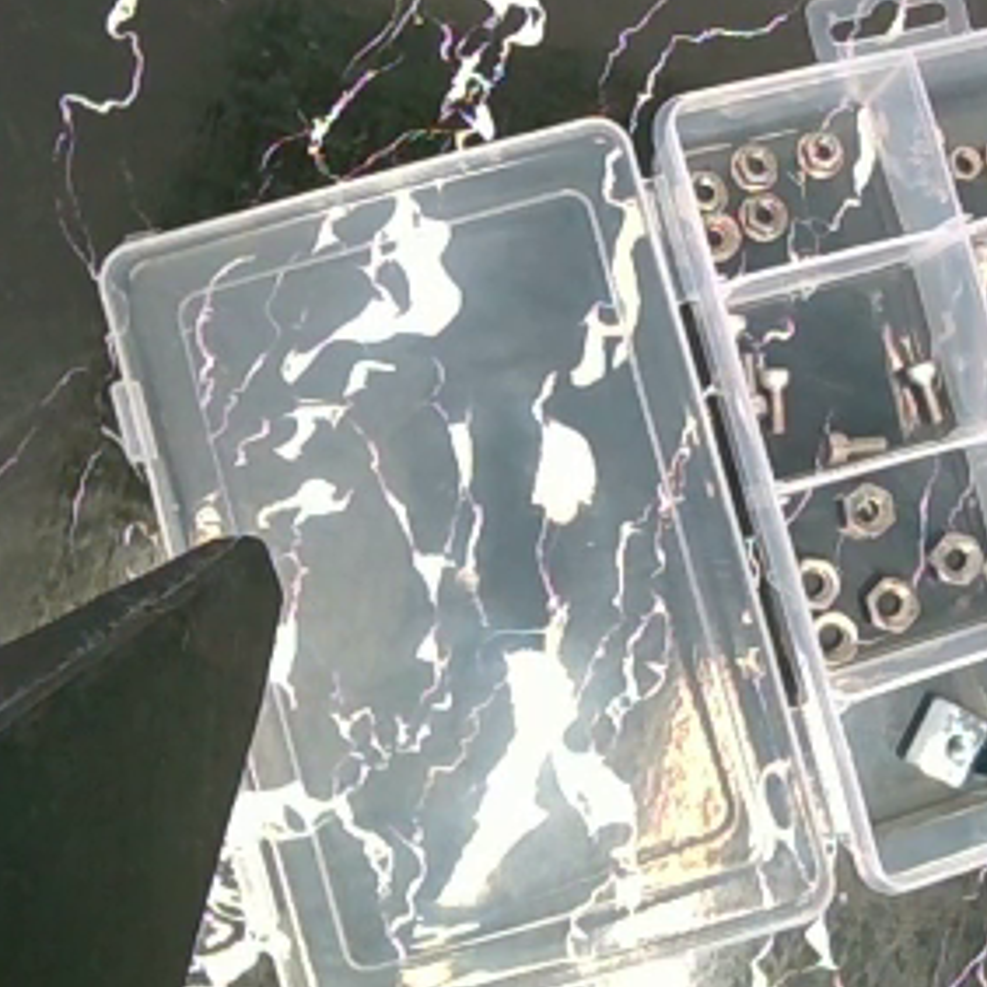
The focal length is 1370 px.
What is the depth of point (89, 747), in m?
0.102
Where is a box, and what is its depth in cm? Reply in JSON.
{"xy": [554, 442], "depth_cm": 35.7}
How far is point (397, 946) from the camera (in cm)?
33.8
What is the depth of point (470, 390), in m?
0.354
